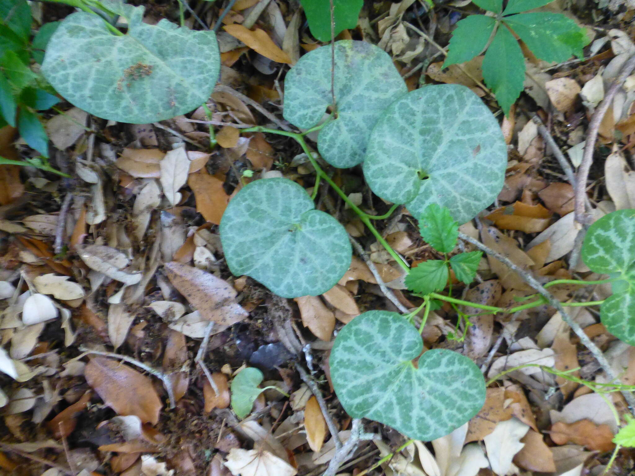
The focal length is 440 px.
Q1. Farther one, the dry brown leaf at (206, 293) or the green leaflet at (132, 67)? Format: JSON
A1. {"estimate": "dry brown leaf"}

Q2. What distance separates the dark green leaf at (504, 68) from the camera (cm)? Format: JSON
A2. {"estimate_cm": 26.4}

Q3. Which of the small stick at (321, 403) or pixel (451, 385) is the shorter distance from the camera? Format: JSON
A3. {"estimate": "pixel (451, 385)"}

